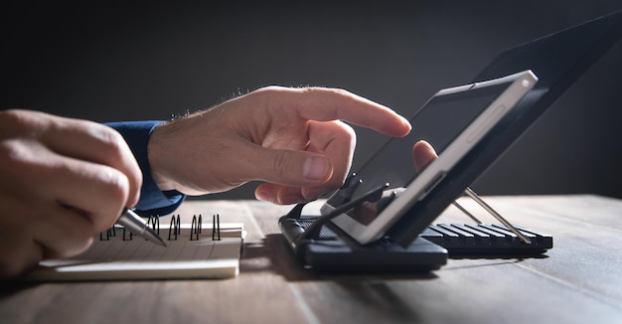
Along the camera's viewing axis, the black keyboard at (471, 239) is 70.5 cm out.
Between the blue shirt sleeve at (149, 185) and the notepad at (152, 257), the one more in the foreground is the notepad.
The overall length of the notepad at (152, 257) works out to 16.8 cm.
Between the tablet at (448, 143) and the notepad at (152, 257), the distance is 23.8 cm.
